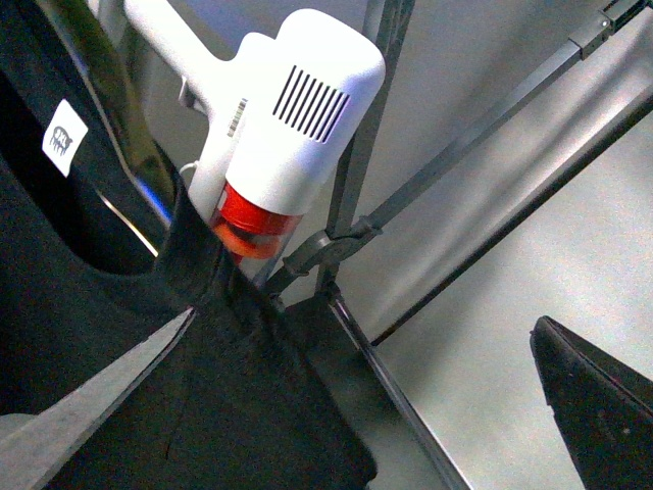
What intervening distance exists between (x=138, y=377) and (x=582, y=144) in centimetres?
96.8

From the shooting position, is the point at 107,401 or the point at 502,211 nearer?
the point at 107,401

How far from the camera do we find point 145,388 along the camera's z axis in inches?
2.93

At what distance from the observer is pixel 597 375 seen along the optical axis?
0.079 m

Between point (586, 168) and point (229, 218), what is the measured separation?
85.3 centimetres

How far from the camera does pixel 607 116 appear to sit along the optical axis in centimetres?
77.9

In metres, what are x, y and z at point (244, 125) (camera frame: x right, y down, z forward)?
(-0.074, -0.114, 0.369)

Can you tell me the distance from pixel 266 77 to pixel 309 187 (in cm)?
10.6

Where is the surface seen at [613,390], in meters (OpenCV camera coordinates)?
(0.054, 0.026, 0.075)

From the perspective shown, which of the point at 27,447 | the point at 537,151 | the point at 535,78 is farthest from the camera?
the point at 537,151

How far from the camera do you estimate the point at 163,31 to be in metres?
0.354

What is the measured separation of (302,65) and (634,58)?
0.703 metres

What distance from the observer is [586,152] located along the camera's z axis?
2.728 ft

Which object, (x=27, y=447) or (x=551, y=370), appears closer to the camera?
(x=27, y=447)

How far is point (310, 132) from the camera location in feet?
1.156

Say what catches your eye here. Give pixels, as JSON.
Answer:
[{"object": "shirt", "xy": [113, 338]}]

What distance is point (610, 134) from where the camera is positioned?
2.650 ft

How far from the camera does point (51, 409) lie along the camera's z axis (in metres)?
0.065
